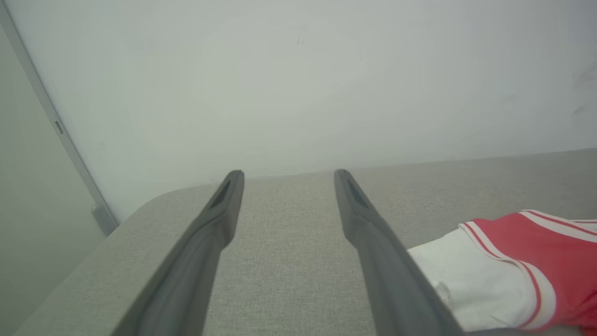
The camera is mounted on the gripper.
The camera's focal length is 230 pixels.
Q: The spot at (x=301, y=31) is how far from the camera?
A: 52.6 cm
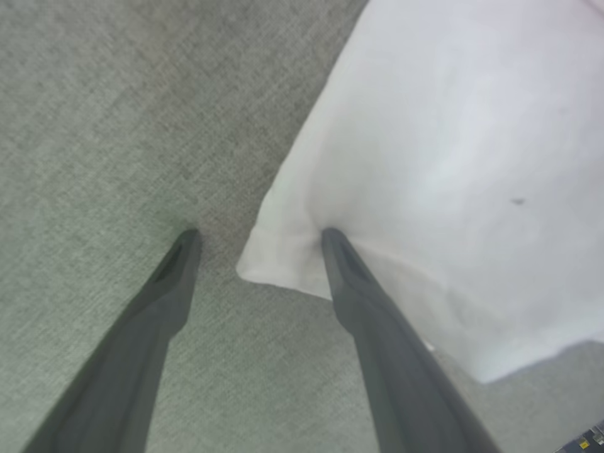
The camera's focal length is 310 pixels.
Q: The spot at (x=73, y=48) is how far from the camera?
A: 6.2 cm
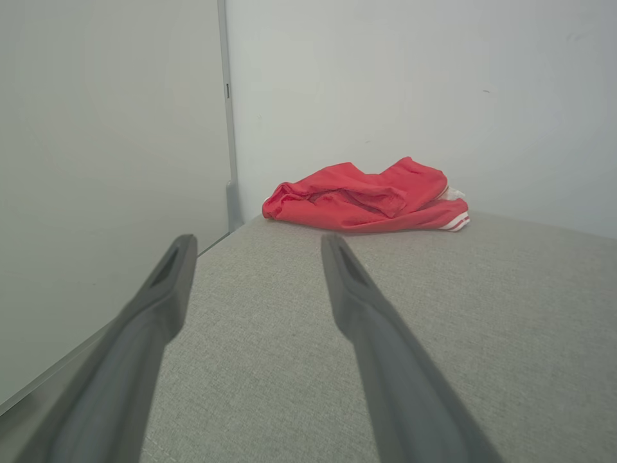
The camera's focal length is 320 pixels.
Q: The spot at (x=32, y=330) is how far from the camera?
A: 52.3 cm
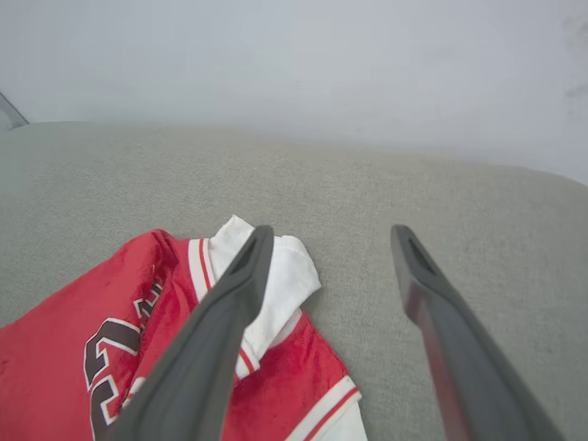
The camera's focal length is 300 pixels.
Q: The spot at (x=195, y=122) is how far from the camera?
A: 73.4 cm
